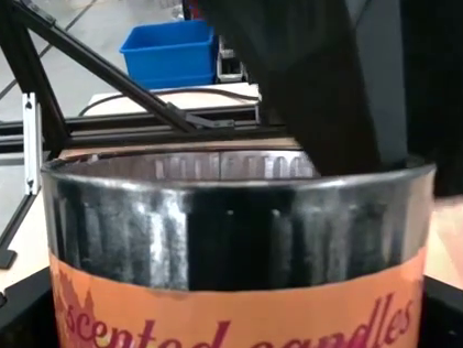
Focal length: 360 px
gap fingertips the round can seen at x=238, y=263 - 5.9 cm
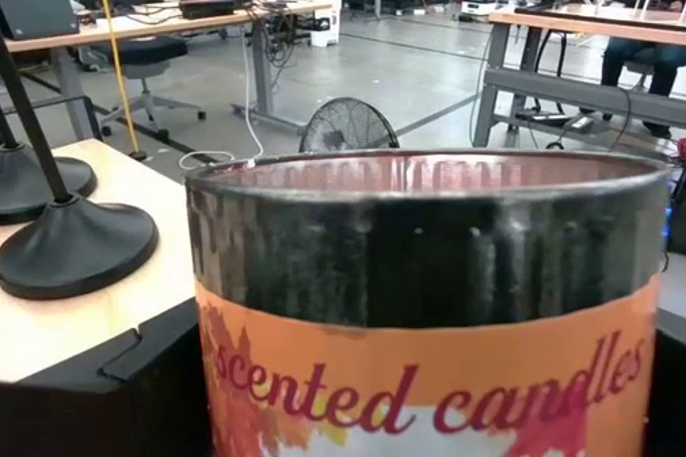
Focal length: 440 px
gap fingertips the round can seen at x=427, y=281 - 6.0 cm
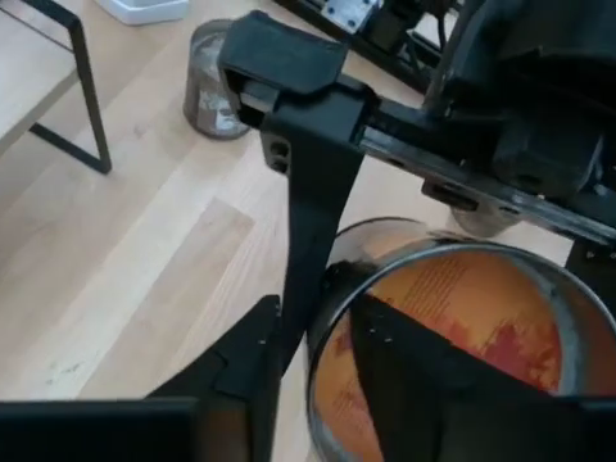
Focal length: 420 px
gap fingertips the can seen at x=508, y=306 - 5.7 cm
